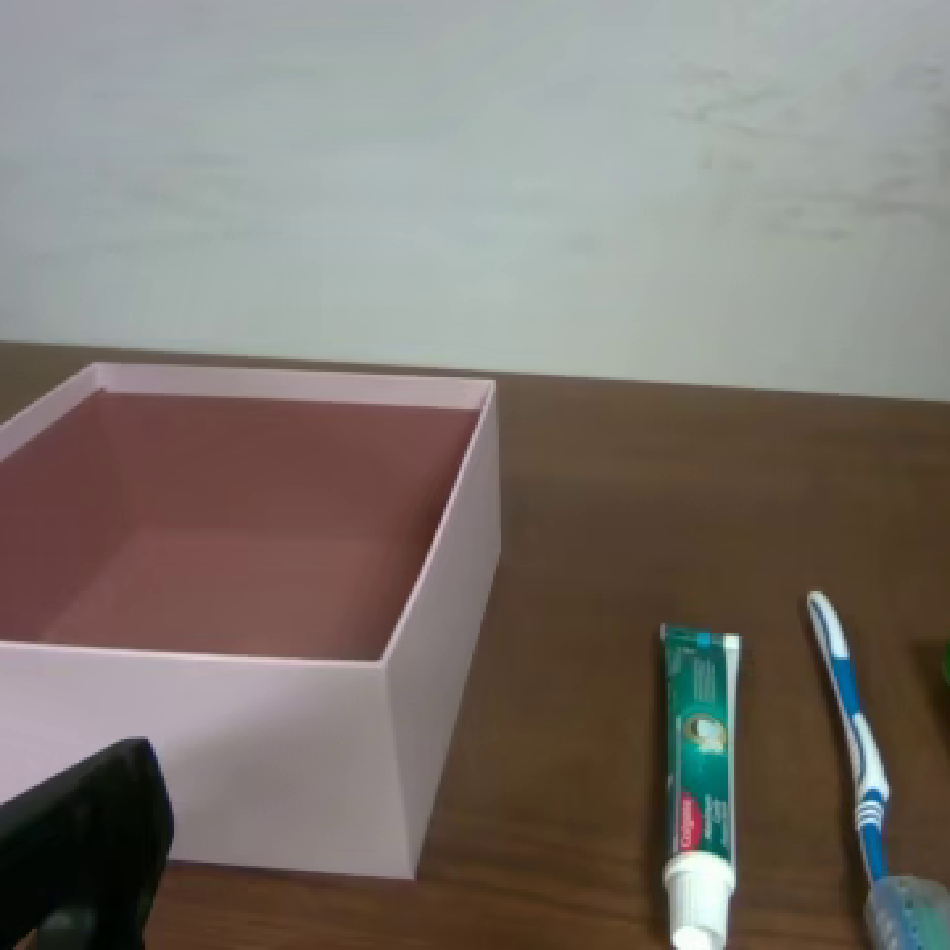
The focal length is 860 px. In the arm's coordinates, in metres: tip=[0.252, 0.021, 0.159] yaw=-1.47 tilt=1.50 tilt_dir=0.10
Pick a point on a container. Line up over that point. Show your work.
Container: pixel (244, 750)
Where the gripper would land: below the picture
Gap right in the picture ≈ -0.095 m
Gap up in the picture ≈ 0.110 m
Picture right, in the arm's axes = (cos(yaw), sin(yaw)) = (cos(-1.47), sin(-1.47)) = (0.101, -0.995)
Picture up, in the arm's axes = (-sin(yaw), cos(yaw)) = (0.995, 0.101)
Move = gap right × picture right + gap up × picture up = -0.095 × (0.101, -0.995) + 0.110 × (0.995, 0.101) = (0.100, 0.106) m
New position = tip + move = (0.252, 0.021) + (0.100, 0.106) = (0.352, 0.127) m
Length of the move = √(0.100² + 0.106²) = 0.146 m
Lined up before moving (within 0.02 m)? 0.146 ≥ 0.02, so no
